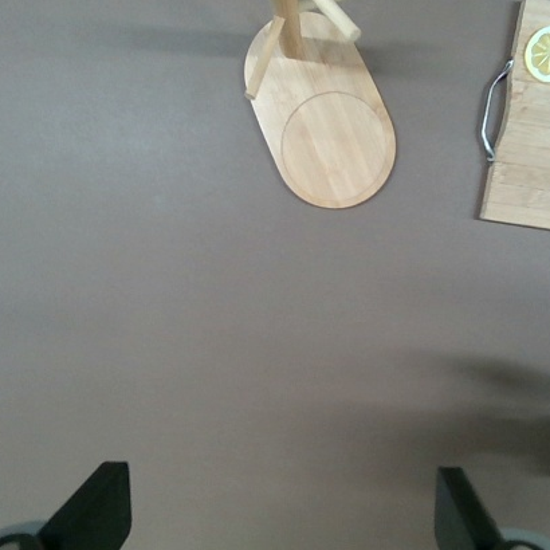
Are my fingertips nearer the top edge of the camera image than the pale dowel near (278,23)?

no

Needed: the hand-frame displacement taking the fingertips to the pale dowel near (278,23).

left: 2.3 centimetres, up: 27.1 centimetres and forward: 30.1 centimetres

